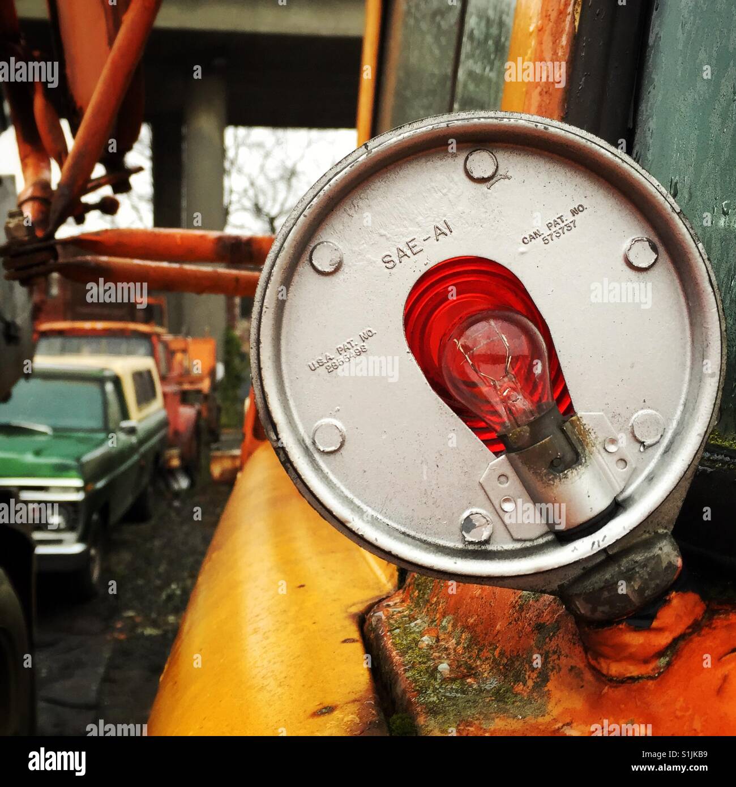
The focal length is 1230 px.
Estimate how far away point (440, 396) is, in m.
0.313
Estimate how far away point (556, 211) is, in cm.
30.5
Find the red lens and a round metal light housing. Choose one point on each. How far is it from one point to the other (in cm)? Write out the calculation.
Red lens: at (459, 304), depth: about 31.0 cm
Round metal light housing: at (566, 278), depth: about 30.6 cm
Offset across the image: about 2.7 cm
Depth offset = 31.0 - 30.6 = 0.4 cm
Straight-line distance = sqrt(offset across the image^2 + depth offset^2) = sqrt(2.7^2 + 0.4^2) = 2.7 cm
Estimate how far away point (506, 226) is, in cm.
30.5
